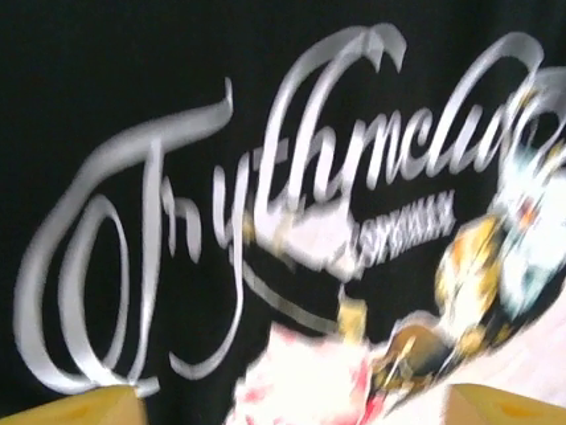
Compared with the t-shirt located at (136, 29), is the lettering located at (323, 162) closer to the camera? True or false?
false
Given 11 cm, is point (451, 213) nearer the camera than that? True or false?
false
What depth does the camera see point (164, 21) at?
~14.1 cm
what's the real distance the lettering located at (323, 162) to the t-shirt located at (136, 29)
~6.6 cm
